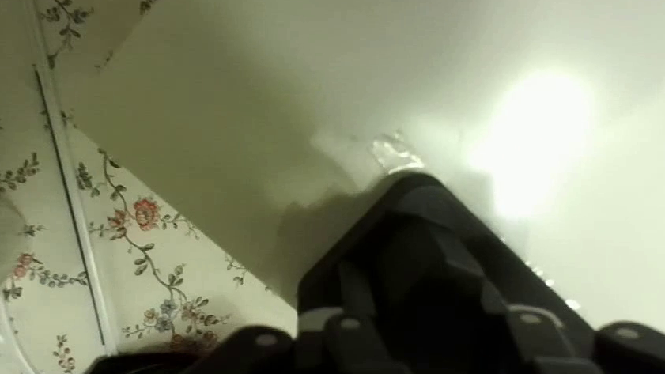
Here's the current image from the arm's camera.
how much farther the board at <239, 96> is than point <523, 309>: 0.047 m
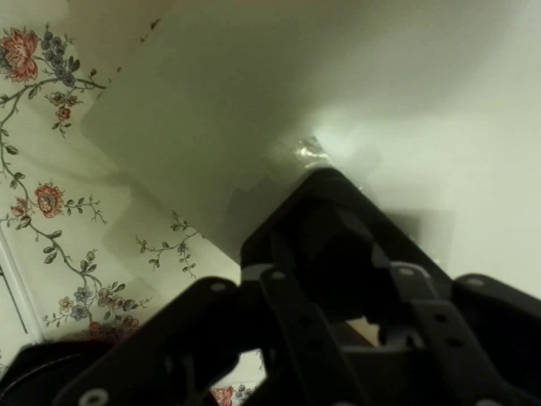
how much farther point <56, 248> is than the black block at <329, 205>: 0.171 m
